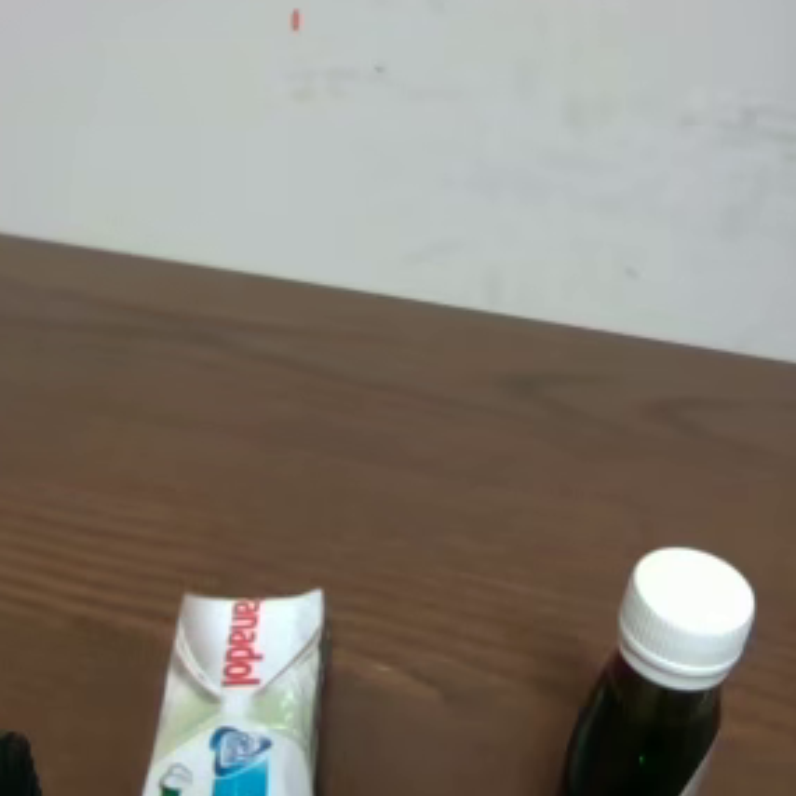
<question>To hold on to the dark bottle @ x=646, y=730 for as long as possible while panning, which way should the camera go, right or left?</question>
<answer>Right.</answer>
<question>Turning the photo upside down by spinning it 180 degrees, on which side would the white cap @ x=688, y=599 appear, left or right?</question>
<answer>Left.</answer>
